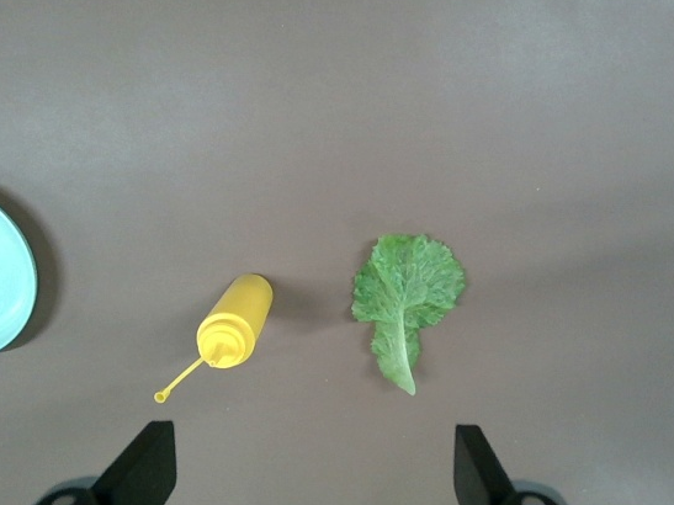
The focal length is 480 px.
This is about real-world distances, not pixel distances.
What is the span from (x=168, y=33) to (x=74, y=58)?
97 millimetres

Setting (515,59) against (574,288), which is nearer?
(515,59)

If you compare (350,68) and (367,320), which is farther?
(367,320)

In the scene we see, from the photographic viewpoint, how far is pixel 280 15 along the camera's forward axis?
470 millimetres

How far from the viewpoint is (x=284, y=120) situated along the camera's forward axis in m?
0.491

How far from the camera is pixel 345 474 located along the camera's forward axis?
1.894 feet

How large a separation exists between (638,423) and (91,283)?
0.660 m

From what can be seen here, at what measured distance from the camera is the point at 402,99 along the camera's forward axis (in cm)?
48.6

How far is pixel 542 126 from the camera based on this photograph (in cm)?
49.0

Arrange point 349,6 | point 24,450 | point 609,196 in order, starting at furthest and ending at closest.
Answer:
point 24,450, point 609,196, point 349,6

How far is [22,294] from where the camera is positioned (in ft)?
1.694

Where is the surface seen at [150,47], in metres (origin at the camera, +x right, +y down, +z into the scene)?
(-0.184, -0.203, 0.477)

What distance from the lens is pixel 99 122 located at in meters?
0.493

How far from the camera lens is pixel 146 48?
478 millimetres

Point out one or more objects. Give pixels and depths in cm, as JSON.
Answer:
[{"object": "lettuce leaf", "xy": [404, 298], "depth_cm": 50.5}]

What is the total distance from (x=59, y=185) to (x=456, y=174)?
0.417 metres

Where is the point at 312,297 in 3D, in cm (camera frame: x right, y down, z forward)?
(-2.7, 5.0, 53.0)

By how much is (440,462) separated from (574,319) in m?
0.235
